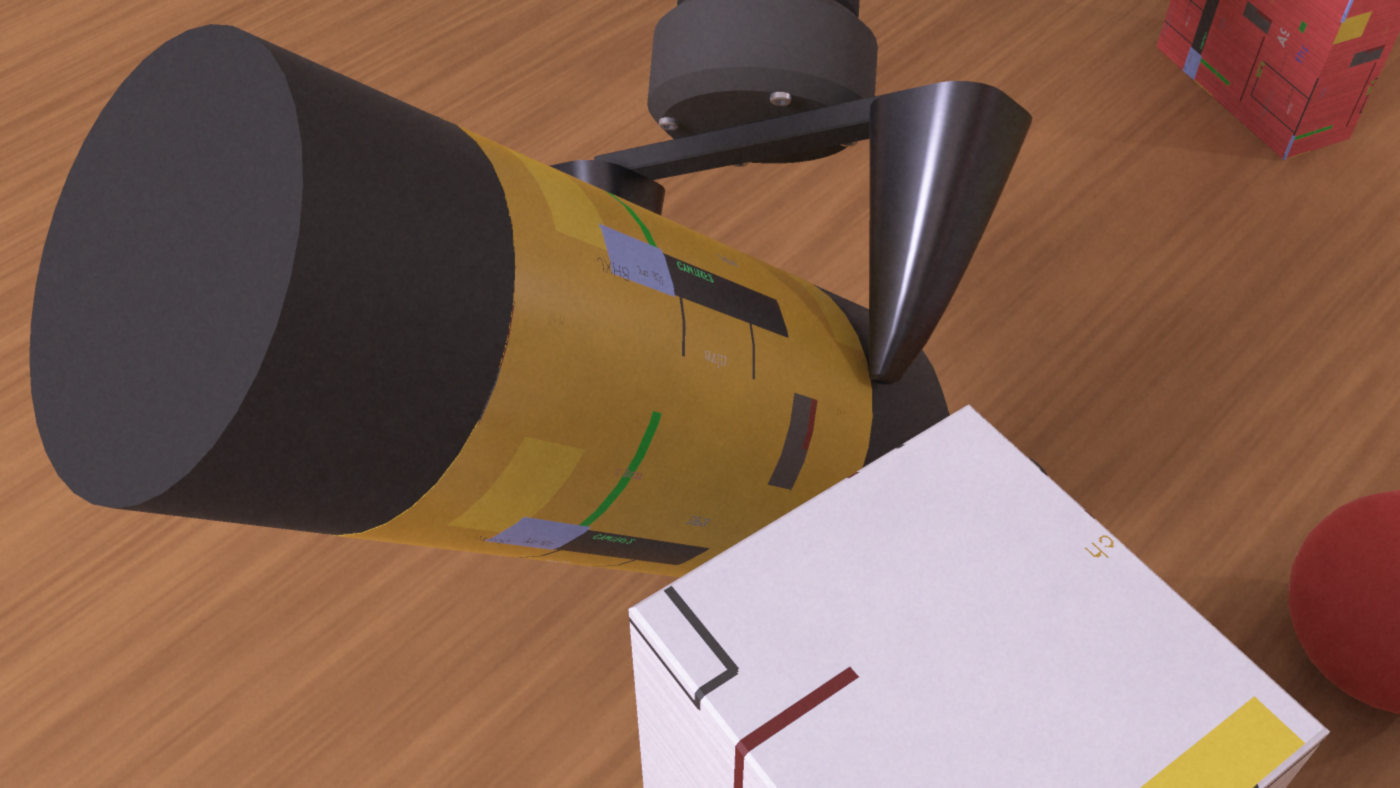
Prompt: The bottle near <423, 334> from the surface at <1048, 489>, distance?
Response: ~10.4 centimeters

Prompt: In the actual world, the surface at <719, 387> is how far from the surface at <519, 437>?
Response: ~4.8 centimeters

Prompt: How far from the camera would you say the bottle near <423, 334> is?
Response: ~19.6 centimeters

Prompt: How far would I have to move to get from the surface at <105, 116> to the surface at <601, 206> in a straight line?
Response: ~8.5 centimeters

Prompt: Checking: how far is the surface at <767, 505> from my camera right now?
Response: ~27.4 centimeters

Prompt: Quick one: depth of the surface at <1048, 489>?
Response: ~21.9 centimeters

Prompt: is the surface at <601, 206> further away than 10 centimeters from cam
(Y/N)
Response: Y

